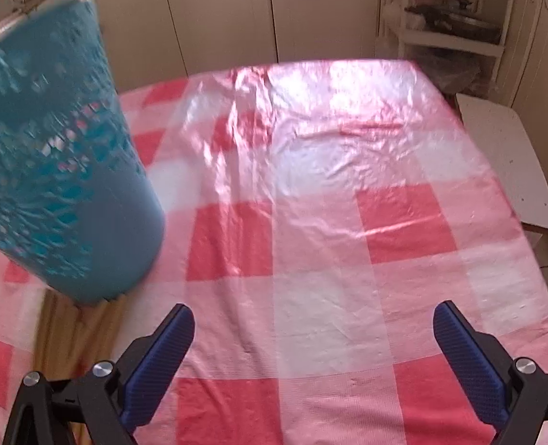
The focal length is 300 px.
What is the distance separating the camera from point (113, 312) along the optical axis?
160 millimetres

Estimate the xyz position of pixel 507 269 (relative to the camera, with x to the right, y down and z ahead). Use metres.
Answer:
(0.135, 0.028, 0.131)

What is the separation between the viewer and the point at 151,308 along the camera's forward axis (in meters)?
0.160

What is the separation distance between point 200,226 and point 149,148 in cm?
12.2

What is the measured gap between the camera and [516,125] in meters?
0.453

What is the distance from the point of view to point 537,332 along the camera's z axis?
0.338 ft

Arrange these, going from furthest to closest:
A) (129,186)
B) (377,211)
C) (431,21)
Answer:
(431,21), (377,211), (129,186)

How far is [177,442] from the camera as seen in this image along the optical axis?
11.1 centimetres

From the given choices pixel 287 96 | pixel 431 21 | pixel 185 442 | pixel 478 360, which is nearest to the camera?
pixel 478 360

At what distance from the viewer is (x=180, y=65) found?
3.326 feet

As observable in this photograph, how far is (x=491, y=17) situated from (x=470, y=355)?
106.7 cm

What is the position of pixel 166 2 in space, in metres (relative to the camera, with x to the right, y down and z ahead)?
(-0.421, -0.781, 0.786)

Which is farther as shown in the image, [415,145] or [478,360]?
[415,145]

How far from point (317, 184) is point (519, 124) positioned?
59.4 cm

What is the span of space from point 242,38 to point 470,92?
2.694 feet

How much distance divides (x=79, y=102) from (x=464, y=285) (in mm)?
208

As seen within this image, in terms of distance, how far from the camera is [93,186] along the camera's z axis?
119mm

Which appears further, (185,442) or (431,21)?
(431,21)

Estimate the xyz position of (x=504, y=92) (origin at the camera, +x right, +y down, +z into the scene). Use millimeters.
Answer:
(713, -426, 650)

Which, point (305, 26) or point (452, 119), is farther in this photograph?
point (305, 26)

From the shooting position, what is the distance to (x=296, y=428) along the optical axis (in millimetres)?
110

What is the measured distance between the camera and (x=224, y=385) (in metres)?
0.128
